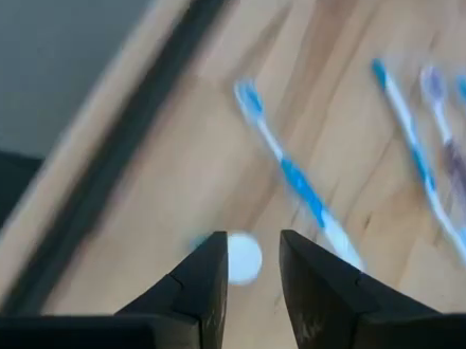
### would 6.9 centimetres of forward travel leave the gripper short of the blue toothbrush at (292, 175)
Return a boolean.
true

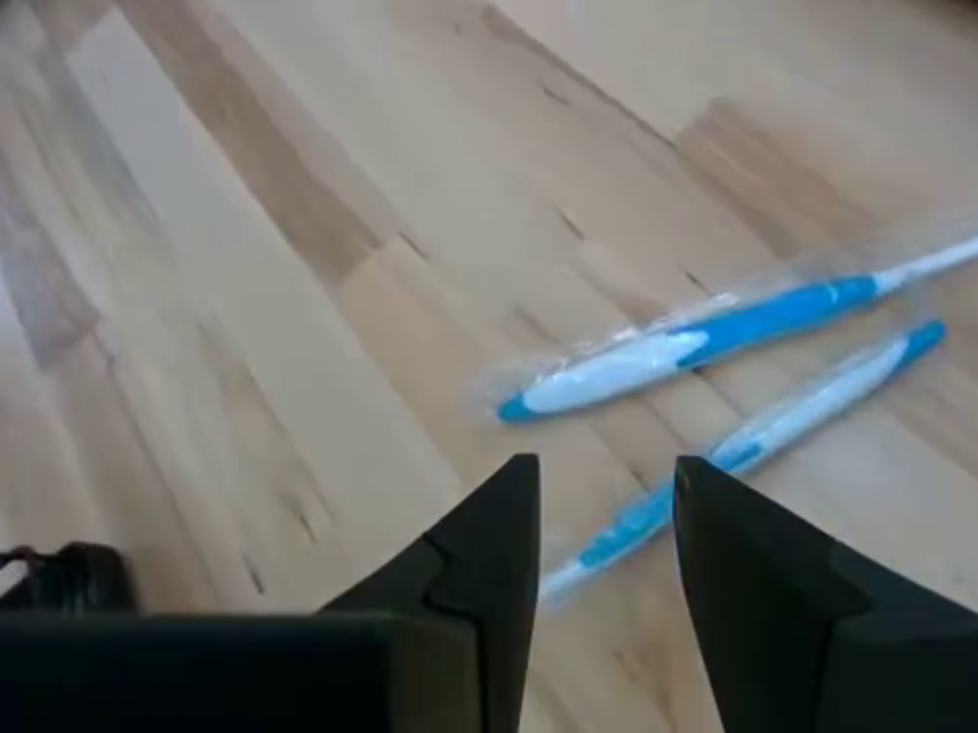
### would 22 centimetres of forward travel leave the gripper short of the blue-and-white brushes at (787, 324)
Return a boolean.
false

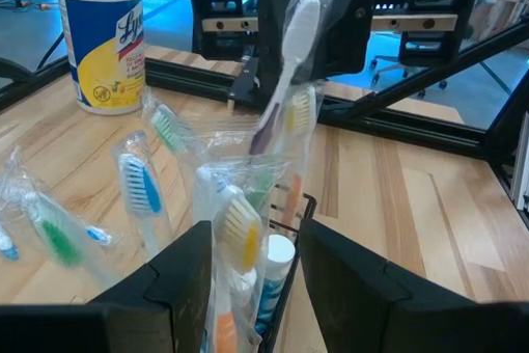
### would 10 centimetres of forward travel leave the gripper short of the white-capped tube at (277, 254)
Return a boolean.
false

